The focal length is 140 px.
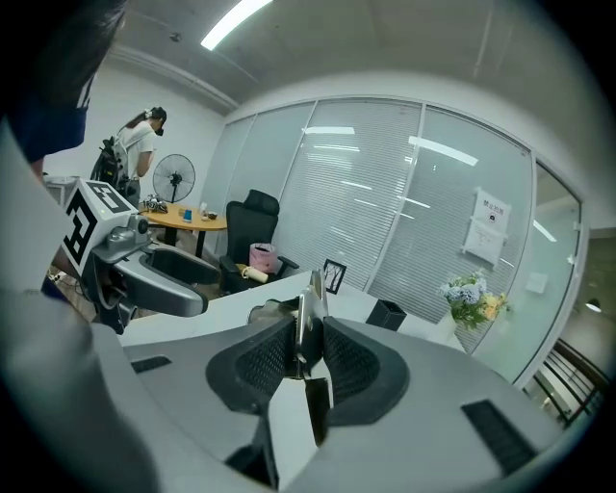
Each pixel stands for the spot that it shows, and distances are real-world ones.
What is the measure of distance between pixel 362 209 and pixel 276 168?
1043mm

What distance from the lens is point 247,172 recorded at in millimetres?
1711

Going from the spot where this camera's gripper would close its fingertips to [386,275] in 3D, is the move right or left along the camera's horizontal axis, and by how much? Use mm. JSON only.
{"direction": "right", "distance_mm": 574}

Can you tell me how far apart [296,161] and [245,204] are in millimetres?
701

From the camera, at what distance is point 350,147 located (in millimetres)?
1085

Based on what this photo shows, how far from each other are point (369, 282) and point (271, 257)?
0.83 metres

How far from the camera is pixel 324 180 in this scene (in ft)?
3.96

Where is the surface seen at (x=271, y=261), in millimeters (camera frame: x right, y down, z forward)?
(-330, 133, 1275)

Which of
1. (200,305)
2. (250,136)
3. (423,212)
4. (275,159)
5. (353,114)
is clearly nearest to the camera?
(200,305)

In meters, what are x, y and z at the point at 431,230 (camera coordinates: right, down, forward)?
(0.845, -0.110, 0.828)

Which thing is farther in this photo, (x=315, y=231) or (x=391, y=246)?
(x=315, y=231)

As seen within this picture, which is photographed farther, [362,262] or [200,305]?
[362,262]

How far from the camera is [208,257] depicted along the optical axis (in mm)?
2031

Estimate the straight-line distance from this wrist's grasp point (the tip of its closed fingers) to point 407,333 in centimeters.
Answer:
67.6

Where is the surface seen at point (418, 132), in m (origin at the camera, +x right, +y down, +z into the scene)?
(0.859, -0.898, 0.807)

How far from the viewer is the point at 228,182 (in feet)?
6.33

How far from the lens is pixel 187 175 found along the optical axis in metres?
1.84

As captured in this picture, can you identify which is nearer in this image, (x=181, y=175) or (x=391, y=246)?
(x=391, y=246)

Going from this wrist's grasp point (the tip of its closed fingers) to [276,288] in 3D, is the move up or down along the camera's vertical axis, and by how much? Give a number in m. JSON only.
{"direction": "down", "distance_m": 0.121}

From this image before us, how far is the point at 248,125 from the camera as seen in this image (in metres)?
1.76

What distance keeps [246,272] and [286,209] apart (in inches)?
27.79

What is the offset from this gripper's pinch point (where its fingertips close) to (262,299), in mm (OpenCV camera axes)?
(-154, 132, 369)

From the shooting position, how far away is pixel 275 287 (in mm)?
586

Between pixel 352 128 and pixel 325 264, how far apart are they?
1.24m

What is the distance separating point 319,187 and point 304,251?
0.59m

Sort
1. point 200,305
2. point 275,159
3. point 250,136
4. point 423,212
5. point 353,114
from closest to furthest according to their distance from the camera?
point 200,305 → point 423,212 → point 353,114 → point 275,159 → point 250,136

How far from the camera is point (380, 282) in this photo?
1.00 metres
